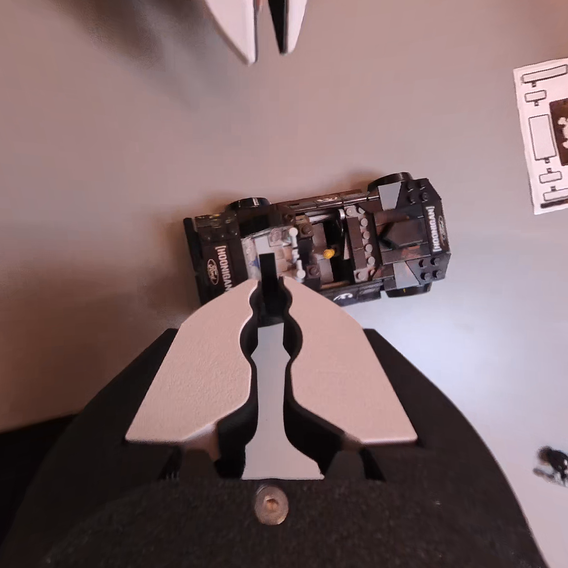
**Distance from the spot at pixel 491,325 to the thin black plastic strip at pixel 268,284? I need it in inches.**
Roughly 7.2in.

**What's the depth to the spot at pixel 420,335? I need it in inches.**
Roughly 8.5in.

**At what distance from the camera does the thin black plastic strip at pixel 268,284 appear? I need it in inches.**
Roughly 5.7in.

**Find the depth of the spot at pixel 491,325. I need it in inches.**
Roughly 8.8in.

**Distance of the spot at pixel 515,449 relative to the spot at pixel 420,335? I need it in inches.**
Roughly 4.6in.

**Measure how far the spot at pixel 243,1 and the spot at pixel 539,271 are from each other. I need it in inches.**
Roughly 10.1in.

